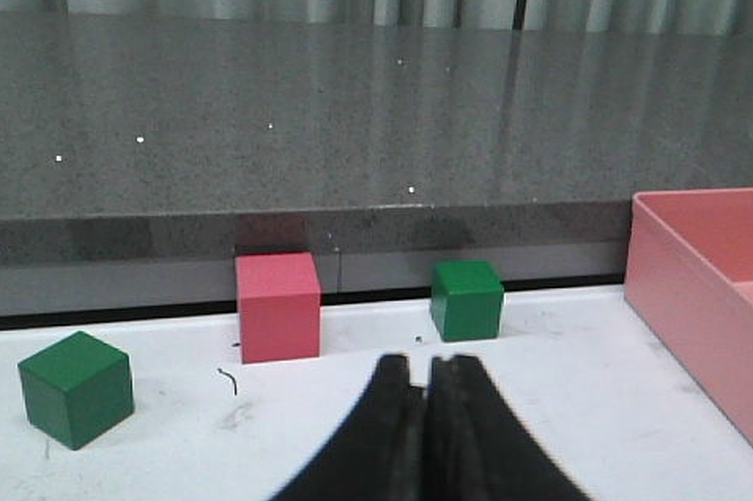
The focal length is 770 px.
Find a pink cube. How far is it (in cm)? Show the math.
Location: (276, 284)
Endpoints: (277, 254), (282, 359)
Apparent span = sqrt((282 - 277)^2 + (359 - 254)^2) = 105 px
Actual span ≈ 8.3 cm
Distance from the camera = focal length * actual span / apparent span = 770 * 8.3 / 105 = 60.9 cm
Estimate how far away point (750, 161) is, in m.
0.82
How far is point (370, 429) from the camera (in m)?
0.10
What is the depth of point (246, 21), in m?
1.15
